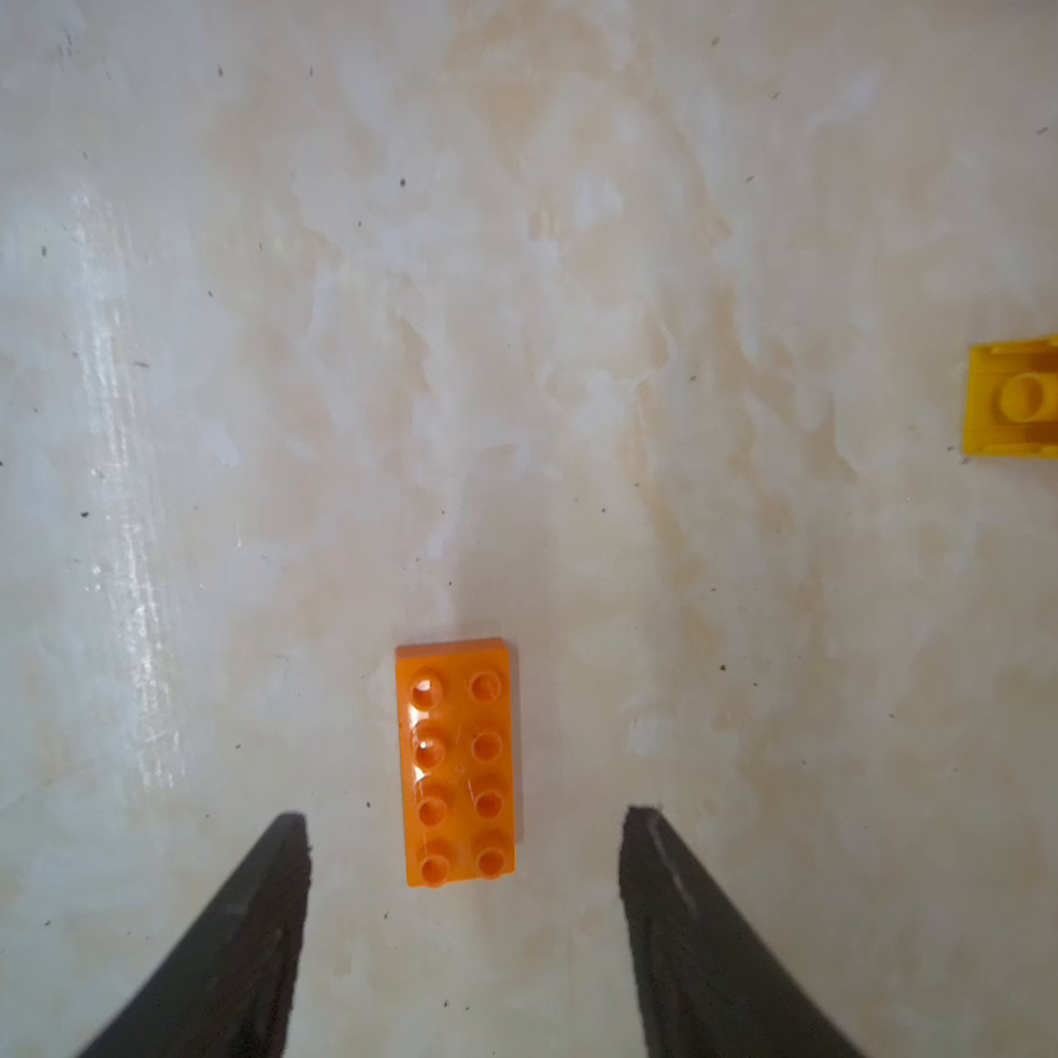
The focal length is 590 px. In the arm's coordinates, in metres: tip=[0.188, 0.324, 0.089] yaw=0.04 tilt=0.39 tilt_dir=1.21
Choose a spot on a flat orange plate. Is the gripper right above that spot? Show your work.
Flat orange plate: pixel (456, 761)
Going straight down, the gripper lands at: (424, 685)
Gap right in the picture ~ 0.009 m
Gap up in the picture ~ -0.021 m
Picture right, in the arm's axes = (cos(yaw), sin(yaw)) = (cos(0.04), sin(0.04)) = (0.999, 0.040)
Picture up, in the arm's axes = (-sin(yaw), cos(yaw)) = (-0.040, 0.999)
Move = gap right * picture right + gap up * picture up = 0.009 * (0.999, 0.040) + (-0.021) * (-0.040, 0.999) = (0.010, -0.021) m
Goal = tip + move = (0.188, 0.324) + (0.010, -0.021) = (0.198, 0.303) m
Length of the move = sqrt(0.010**2 + (-0.021)**2) = 0.023 m
Lined up (within 0.02 m)? 0.023 >= 0.02, so no
